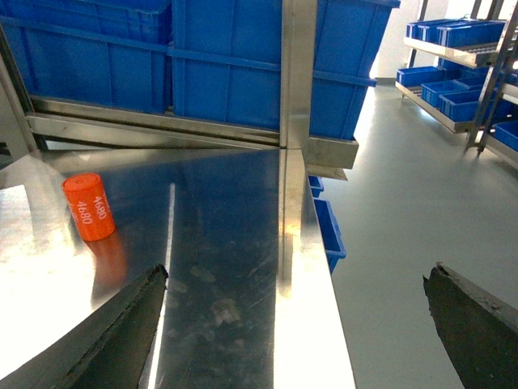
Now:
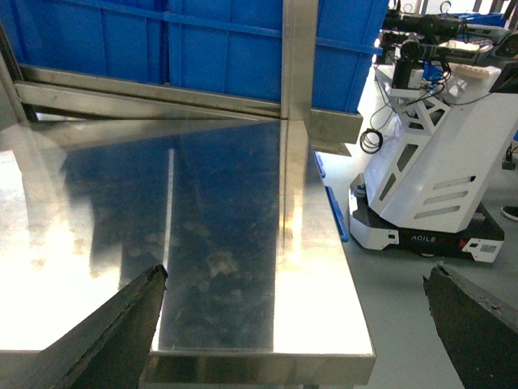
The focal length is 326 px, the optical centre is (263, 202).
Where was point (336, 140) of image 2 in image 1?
[333, 165]
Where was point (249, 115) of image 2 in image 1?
[249, 143]
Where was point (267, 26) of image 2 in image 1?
[267, 60]
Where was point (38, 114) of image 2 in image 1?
[48, 144]
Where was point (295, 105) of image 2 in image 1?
[293, 135]
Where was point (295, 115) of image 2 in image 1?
[293, 144]
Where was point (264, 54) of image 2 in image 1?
[263, 86]
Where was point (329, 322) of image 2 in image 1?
[321, 373]
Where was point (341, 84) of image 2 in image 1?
[337, 113]
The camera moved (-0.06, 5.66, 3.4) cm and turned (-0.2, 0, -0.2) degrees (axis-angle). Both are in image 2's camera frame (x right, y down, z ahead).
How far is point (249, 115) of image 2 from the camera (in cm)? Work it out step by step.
In image 1: (249, 143)
Lens distortion: small
Without the rotation = (249, 143) rotated by (0.2, 0, 0.2) degrees = (249, 142)
Parallax in y = 142 - 115 = 27 px
Pixels from centre = 142 - 202 = -60 px
Depth = (focal length * move down - pixels from centre * move ahead) / parallax = (326 * 5.66 - (-60) * 3.4) / 27 = (1845.16 - (-204)) / 27 = 2049.16 / 27 = 75.9 cm
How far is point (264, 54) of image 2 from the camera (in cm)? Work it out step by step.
In image 1: (263, 86)
Lens distortion: small
Without the rotation = (263, 86) rotated by (0.2, 0, 0.2) degrees = (263, 85)
Parallax in y = 85 - 54 = 31 px
Pixels from centre = 85 - 202 = -117 px
Depth = (focal length * move down - pixels from centre * move ahead) / parallax = (326 * 5.66 - (-117) * 3.4) / 31 = (1845.16 - (-397.8)) / 31 = 2242.96 / 31 = 72.4 cm
